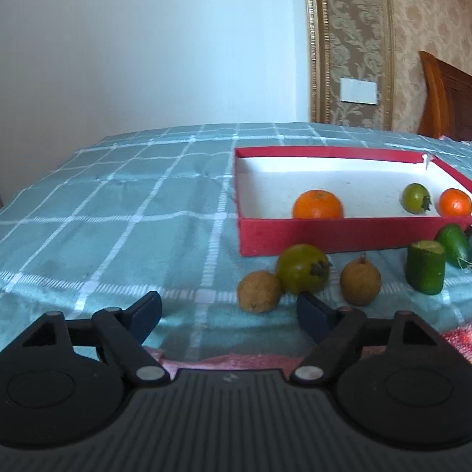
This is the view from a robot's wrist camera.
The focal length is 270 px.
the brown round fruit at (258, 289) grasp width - 1.0 in
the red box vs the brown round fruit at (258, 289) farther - the red box
